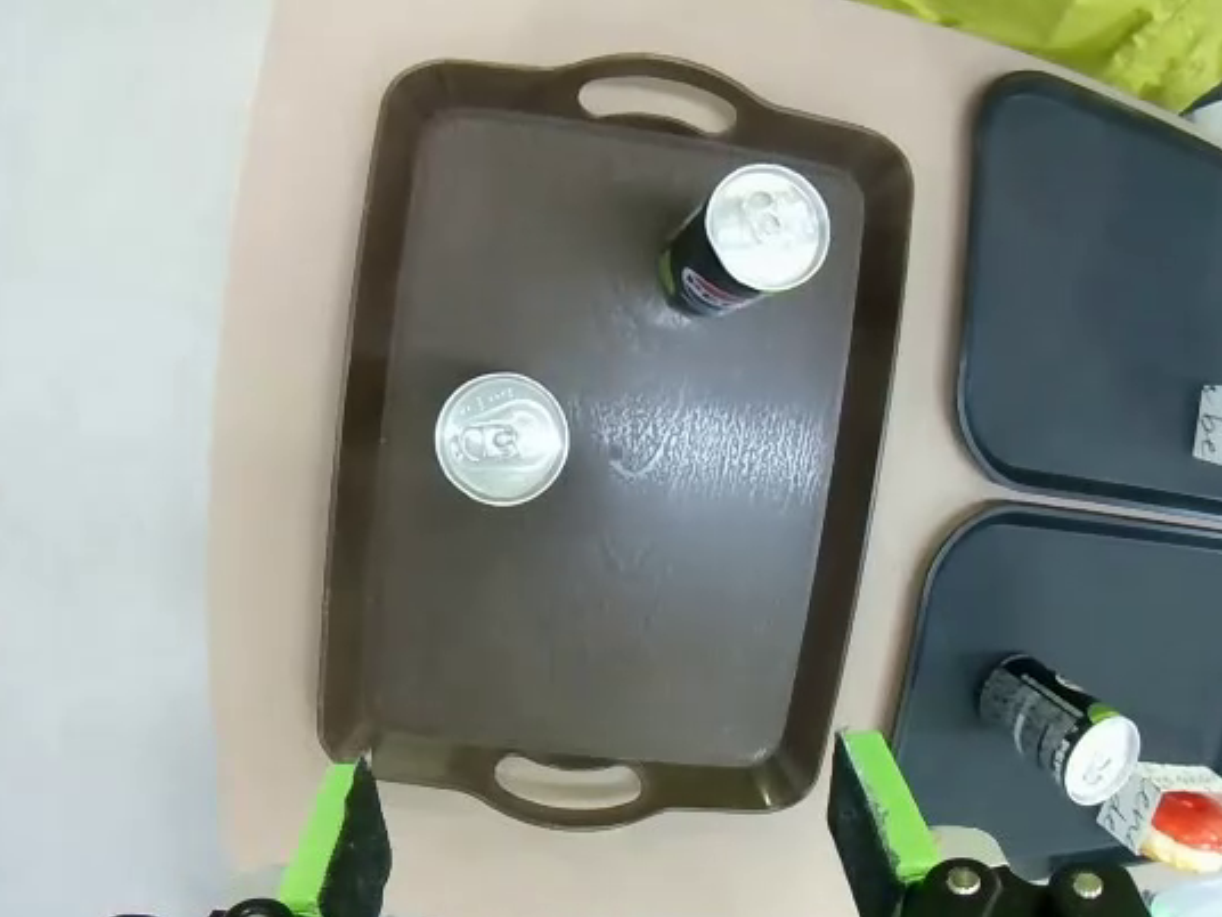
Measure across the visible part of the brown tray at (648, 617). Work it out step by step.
True size ≈ 28.6 cm
Edges: (346, 408), (875, 476)
Size in the image = √((875 - 346)² + (476 - 408)²) = 533 px
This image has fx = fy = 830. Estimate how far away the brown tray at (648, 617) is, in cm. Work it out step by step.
Distance = focal length × true size / size in the image = 830 × 28.6 / 533 = 44.5 cm
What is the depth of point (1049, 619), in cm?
47.8
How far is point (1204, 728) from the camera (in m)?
0.503
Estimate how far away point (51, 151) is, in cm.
53.0
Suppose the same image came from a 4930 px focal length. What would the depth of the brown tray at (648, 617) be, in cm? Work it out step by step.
Distance = focal length × true size / size in the image = 4930 × 28.6 / 533 = 264.5 cm
